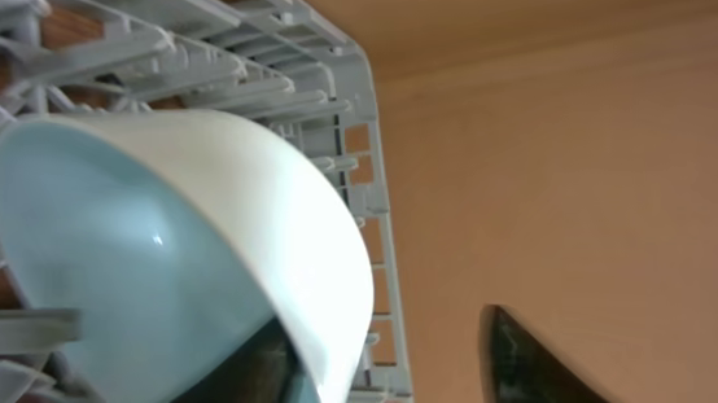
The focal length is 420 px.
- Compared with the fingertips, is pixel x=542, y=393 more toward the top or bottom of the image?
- Pixel x=542, y=393 is nearer the bottom of the image than the fingertips.
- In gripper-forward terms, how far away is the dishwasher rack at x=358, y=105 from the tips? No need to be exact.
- Around 35 cm to go.
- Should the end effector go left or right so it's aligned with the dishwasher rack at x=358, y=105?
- Hmm, left.
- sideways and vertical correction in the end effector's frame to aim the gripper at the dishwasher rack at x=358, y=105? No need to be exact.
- You'd move 4 cm left and 5 cm down.
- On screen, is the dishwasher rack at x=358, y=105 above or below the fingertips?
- In the image, the dishwasher rack at x=358, y=105 is above the fingertips.
